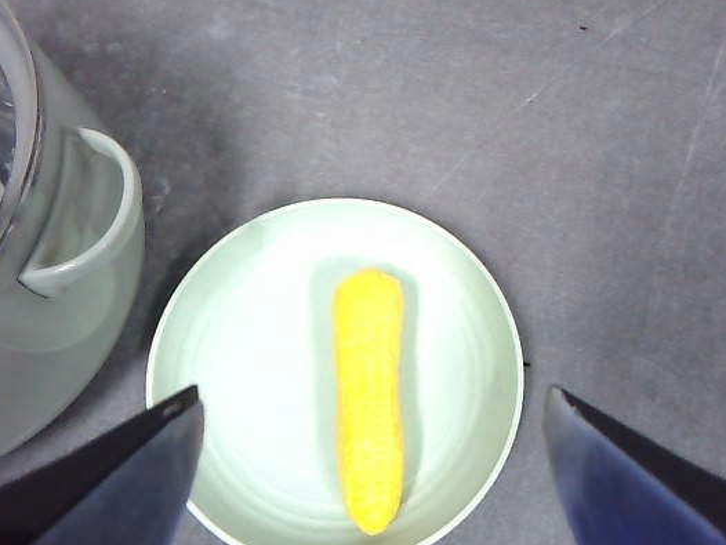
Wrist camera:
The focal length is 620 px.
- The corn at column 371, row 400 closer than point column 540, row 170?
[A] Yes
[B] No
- A
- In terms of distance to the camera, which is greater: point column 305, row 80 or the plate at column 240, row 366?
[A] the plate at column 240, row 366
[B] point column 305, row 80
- B
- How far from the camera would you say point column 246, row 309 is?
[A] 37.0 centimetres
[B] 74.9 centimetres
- A
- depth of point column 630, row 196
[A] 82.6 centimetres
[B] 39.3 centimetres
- B
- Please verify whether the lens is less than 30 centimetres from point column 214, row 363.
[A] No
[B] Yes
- A
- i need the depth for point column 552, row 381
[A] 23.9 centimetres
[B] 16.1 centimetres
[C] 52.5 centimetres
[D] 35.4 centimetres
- D
